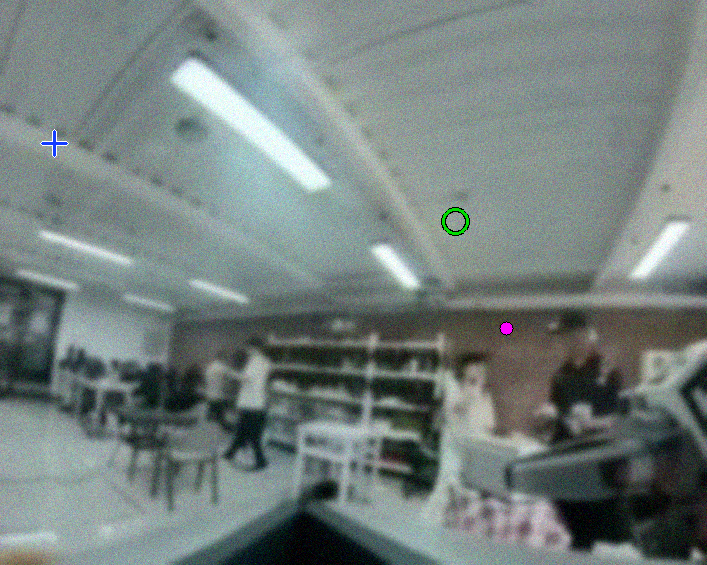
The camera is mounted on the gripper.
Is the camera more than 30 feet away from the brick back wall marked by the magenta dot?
No
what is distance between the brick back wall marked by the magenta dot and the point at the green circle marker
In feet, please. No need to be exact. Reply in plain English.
roughly 6 feet
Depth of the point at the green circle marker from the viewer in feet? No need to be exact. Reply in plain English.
Maybe 11 feet.
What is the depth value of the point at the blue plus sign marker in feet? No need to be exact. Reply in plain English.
Maybe 6 feet.
